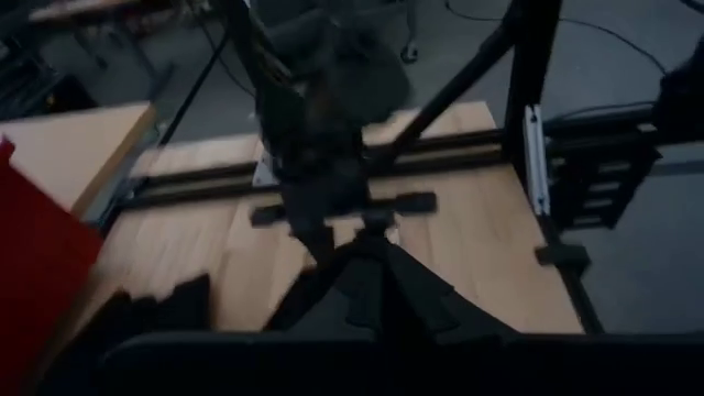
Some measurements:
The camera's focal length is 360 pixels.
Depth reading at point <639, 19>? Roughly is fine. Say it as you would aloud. two thousand three hundred forty-nine millimetres
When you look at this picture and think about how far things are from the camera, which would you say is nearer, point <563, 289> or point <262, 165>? point <563, 289>
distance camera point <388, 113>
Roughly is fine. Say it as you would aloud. two hundred seventy-five millimetres
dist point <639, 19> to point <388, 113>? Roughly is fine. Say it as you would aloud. three thousand twenty-two millimetres
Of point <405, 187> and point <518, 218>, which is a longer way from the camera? point <405, 187>
